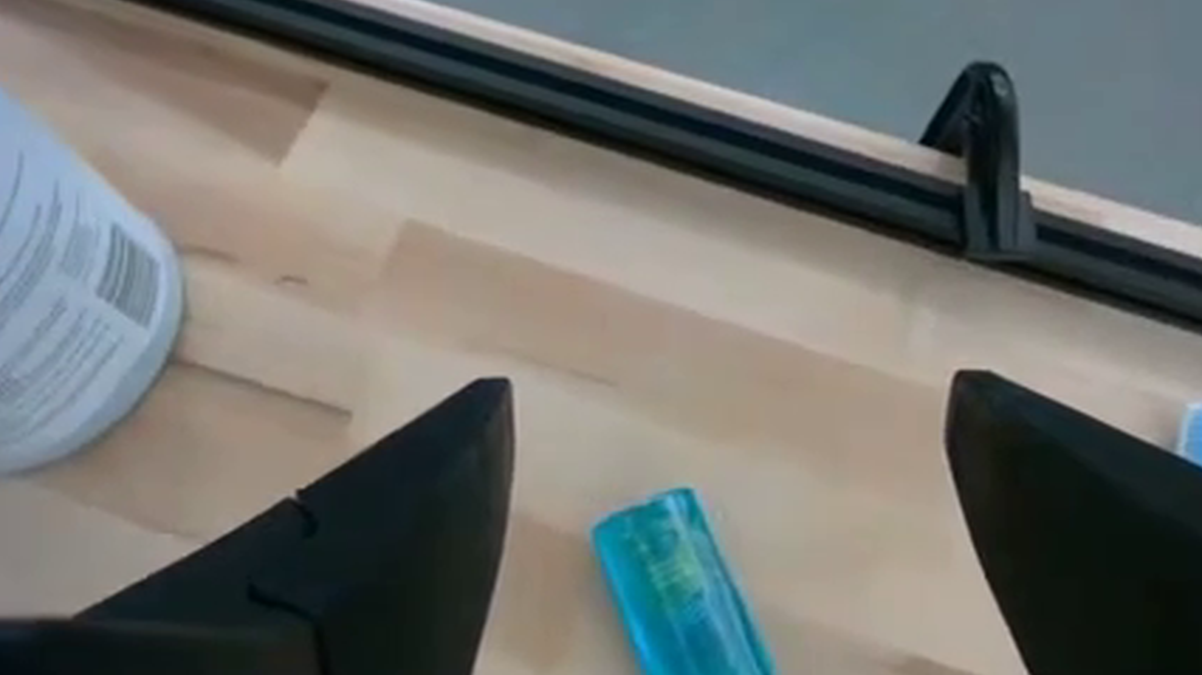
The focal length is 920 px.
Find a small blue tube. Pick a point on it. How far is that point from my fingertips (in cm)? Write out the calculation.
Where the fingertips would meet: pixel (753, 426), depth ≈ 10.9 cm
Small blue tube: pixel (689, 608), depth ≈ 27.7 cm
Forward = object depth - fingertip depth = 27.7 - 10.9 = 16.8 cm
Right of the fingertips ≈ -0.3 cm
Down from the fingertips ≈ 8.4 cm
Total distance = sqrt(forward^2 + right^2 + down^2) = sqrt(16.8^2 + (-0.3)^2 + 8.4^2) = 18.8 cm
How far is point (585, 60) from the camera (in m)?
0.37
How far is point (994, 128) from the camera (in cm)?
33.0
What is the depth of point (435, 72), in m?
0.36
